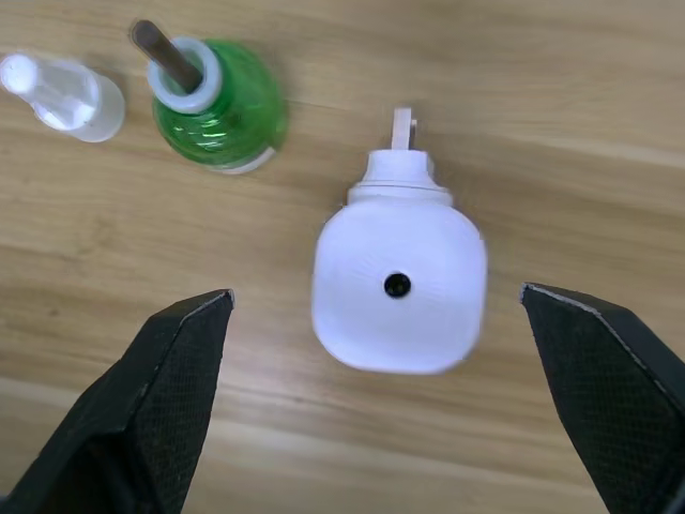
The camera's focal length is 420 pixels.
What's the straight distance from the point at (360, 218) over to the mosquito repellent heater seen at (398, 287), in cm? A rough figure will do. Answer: 2cm
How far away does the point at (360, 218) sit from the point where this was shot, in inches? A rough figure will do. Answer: 5in
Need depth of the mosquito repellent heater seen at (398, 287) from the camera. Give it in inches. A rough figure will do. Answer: 5in
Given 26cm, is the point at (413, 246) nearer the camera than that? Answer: Yes
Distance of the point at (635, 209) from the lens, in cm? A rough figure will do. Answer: 17cm
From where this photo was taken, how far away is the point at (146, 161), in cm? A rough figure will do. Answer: 18cm
